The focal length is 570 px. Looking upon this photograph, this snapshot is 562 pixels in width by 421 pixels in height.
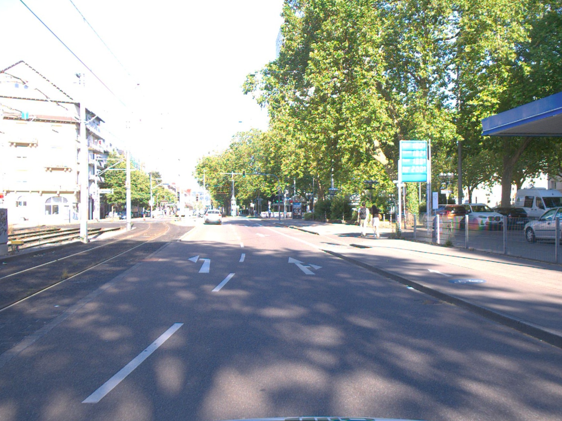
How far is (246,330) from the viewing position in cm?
690

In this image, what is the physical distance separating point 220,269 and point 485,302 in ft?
21.6

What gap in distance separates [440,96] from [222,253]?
36.1 meters

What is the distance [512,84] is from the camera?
36.4 meters

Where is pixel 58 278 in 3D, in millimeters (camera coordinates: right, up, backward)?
(-4526, -1319, -11697)

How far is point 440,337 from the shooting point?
21.9 ft

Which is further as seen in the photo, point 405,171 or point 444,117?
point 444,117

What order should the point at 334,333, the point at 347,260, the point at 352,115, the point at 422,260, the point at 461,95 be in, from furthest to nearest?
the point at 461,95, the point at 352,115, the point at 347,260, the point at 422,260, the point at 334,333

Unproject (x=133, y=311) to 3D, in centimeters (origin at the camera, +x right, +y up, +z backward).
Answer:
(-206, -135, -802)

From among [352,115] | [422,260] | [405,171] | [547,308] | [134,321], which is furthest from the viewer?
[352,115]

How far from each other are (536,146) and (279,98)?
77.8 ft

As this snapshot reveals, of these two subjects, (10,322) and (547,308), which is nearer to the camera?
(10,322)

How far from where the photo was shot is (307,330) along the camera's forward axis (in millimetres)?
7008

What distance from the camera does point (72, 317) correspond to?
7562 millimetres

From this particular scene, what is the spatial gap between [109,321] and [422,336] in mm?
3983

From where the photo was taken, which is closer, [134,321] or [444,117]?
[134,321]

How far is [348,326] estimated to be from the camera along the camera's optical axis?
7.24 meters

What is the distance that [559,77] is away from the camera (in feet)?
112

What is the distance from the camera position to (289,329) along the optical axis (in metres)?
7.06

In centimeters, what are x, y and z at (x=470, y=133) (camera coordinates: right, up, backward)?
(1412, 550, -4179)

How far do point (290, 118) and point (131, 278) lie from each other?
99.5 feet

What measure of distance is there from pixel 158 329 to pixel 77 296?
2.99 m

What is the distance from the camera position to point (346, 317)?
7953mm
